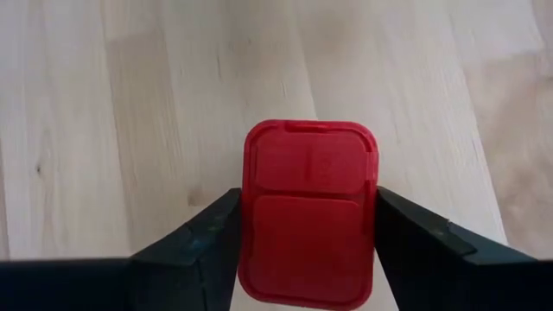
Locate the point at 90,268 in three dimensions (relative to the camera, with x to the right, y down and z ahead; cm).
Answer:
(-2.3, 1.4, 3.4)

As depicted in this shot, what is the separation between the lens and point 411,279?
0.245 ft

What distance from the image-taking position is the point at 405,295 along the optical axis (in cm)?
7.9

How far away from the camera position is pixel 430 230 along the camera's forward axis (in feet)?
0.235

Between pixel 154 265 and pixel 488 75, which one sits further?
pixel 488 75

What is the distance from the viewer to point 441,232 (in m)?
0.070

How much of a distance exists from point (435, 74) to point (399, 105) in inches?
1.15

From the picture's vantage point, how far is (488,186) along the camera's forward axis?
167 millimetres

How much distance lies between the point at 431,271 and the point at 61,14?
278mm

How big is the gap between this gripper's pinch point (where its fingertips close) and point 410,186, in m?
0.095

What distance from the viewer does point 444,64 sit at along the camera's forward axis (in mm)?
174

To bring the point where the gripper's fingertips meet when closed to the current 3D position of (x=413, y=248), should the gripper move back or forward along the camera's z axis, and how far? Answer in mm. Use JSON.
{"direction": "back", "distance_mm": 35}

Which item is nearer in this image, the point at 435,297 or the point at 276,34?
the point at 435,297

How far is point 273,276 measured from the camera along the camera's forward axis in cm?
9.9

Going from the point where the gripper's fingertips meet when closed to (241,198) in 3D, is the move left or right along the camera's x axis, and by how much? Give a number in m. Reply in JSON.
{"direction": "left", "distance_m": 0.023}

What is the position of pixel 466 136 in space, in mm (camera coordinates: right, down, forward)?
(115, -12, 170)

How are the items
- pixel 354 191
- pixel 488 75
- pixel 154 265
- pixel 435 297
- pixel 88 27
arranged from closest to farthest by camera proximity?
pixel 154 265
pixel 435 297
pixel 354 191
pixel 488 75
pixel 88 27

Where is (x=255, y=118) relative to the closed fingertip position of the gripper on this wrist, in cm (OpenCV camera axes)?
(-2.5, -4.3, 7.7)

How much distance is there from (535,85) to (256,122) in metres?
0.171

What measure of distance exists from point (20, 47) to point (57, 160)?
3.65 inches

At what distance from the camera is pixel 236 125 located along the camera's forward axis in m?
0.187

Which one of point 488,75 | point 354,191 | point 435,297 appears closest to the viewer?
point 435,297

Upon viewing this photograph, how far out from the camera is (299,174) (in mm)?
99

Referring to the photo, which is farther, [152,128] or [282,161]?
[152,128]

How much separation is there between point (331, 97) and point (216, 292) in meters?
0.141

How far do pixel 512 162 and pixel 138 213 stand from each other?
240 mm

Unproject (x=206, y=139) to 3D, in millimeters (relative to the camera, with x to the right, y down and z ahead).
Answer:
(-48, -11, 189)
